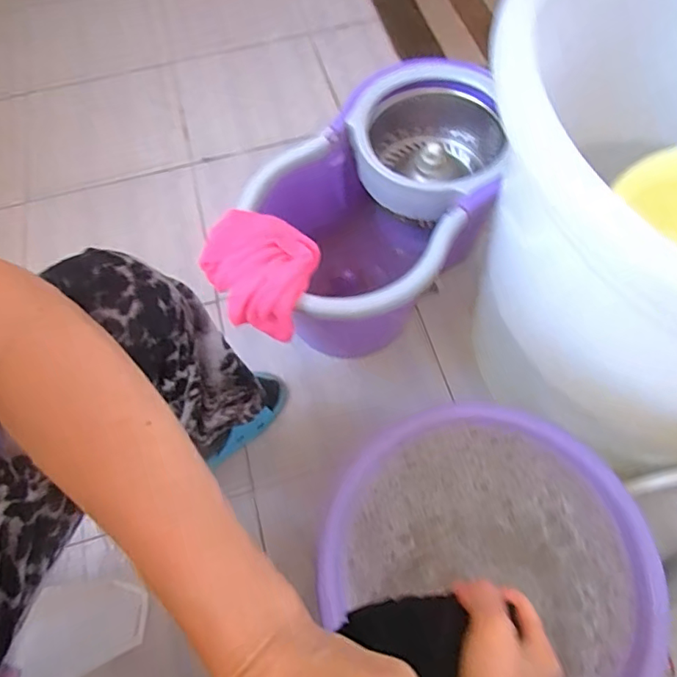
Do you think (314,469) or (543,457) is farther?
(314,469)

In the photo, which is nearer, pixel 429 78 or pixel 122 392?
pixel 122 392

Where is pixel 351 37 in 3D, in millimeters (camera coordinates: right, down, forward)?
(29, -668, 1099)

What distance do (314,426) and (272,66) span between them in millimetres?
791

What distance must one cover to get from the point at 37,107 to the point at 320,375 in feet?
2.775

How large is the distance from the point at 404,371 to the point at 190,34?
898 millimetres

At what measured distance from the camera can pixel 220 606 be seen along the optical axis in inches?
9.33

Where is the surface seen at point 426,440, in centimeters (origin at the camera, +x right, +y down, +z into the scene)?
(10.7, 12.1, 62.4)

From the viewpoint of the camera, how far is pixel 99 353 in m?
0.244

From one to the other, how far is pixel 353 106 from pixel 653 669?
73.0 centimetres

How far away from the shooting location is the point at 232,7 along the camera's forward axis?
112.1 centimetres

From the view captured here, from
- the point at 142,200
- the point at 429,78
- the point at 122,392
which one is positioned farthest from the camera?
the point at 142,200

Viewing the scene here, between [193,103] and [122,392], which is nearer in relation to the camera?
[122,392]

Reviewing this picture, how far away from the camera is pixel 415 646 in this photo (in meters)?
0.309

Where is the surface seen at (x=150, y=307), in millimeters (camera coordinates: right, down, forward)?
(-110, -19, 306)

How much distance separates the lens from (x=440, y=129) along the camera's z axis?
2.643 feet

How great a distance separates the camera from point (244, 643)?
23.7 centimetres

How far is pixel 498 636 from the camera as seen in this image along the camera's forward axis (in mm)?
292

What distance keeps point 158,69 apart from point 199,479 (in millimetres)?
1107

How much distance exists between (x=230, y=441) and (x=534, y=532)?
15.28 inches

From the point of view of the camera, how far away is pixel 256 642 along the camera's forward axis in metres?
0.240

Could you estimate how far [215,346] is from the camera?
0.428 m

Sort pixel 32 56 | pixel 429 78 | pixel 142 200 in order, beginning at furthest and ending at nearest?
1. pixel 32 56
2. pixel 142 200
3. pixel 429 78
